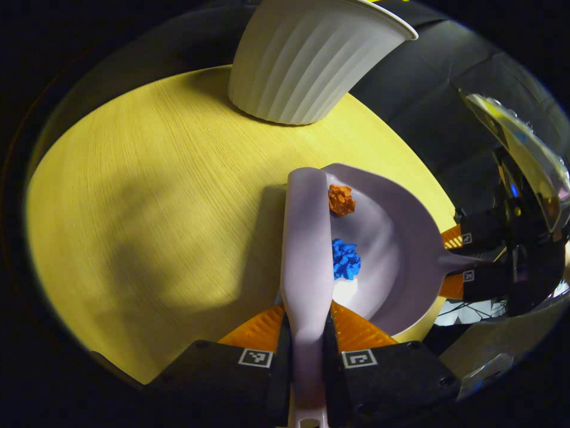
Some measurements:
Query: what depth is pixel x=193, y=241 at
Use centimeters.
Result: Maybe 16.5 centimeters.
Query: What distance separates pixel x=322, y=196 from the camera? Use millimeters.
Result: The camera is 143 millimeters from pixel x=322, y=196.
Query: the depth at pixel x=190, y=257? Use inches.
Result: Estimated at 6.3 inches.
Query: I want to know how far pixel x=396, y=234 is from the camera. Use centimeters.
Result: It's roughly 20.1 centimeters from the lens.
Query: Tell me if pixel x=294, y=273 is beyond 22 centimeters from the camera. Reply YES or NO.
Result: NO
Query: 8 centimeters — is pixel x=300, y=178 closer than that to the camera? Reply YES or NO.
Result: NO
